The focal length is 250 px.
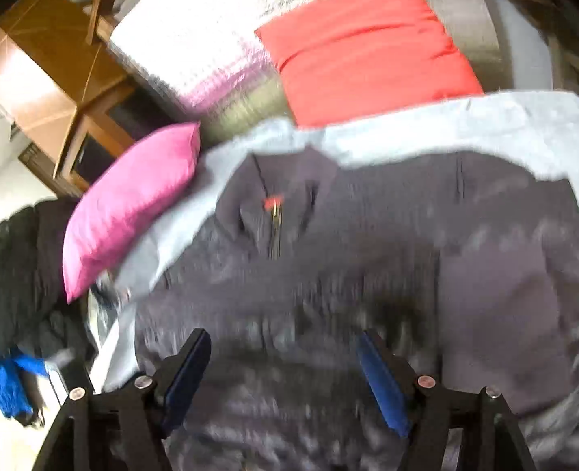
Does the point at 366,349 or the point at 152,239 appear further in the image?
the point at 152,239

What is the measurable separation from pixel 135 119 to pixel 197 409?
0.823m

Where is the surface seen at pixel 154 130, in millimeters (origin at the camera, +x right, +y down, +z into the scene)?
(-444, -361, 699)

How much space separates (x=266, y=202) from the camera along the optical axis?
30.6 centimetres

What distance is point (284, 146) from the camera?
0.364 m

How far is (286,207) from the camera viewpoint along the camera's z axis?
280 mm

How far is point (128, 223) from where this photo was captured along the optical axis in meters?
0.364

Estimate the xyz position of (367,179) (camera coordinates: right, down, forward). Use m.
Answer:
(0.077, -0.056, 0.234)

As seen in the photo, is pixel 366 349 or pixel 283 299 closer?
pixel 366 349

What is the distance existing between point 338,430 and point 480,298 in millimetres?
110

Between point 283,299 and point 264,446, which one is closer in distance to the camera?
point 264,446

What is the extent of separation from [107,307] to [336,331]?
0.590 meters

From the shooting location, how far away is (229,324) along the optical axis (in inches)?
7.78

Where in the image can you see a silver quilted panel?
(196, 46)

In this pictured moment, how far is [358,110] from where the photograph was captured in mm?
400

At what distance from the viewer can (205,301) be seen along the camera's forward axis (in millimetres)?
235

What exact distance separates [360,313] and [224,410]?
12.2cm

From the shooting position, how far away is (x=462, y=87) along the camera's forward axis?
311 millimetres
